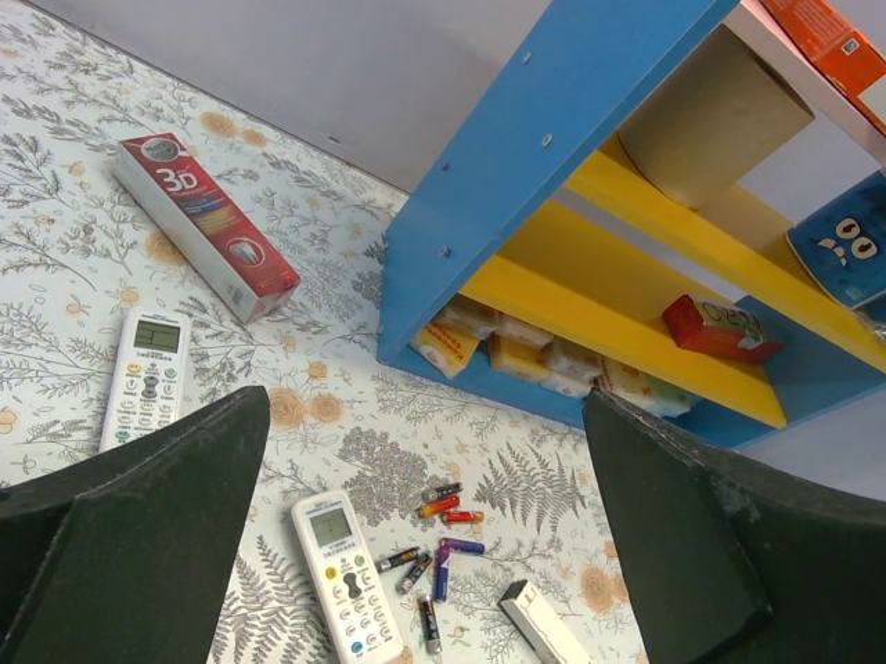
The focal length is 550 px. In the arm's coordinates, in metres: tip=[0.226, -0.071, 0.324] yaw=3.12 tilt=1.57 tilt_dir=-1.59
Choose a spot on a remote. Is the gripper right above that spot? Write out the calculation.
Remote: at (364, 632)
Spot straight below the gripper: (168, 617)
Gap right in the picture: about 0.130 m
Gap up in the picture: about 0.003 m
Picture right, in the arm's axes = (cos(yaw), sin(yaw)) = (cos(3.12), sin(3.12)) = (-1.000, 0.022)
Picture up, in the arm's axes = (-sin(yaw), cos(yaw)) = (-0.022, -1.000)
Move = gap right * picture right + gap up * picture up = 0.130 * (-1.000, 0.022) + 0.003 * (-0.022, -1.000) = (-0.130, 0.000) m
Target = tip + move = (0.226, -0.071) + (-0.130, 0.000) = (0.096, -0.071) m
Length of the move = sqrt((-0.130)^2 + 0.000^2) = 0.130 m
Lined up (within 0.02 m)? 0.130 >= 0.02, so no
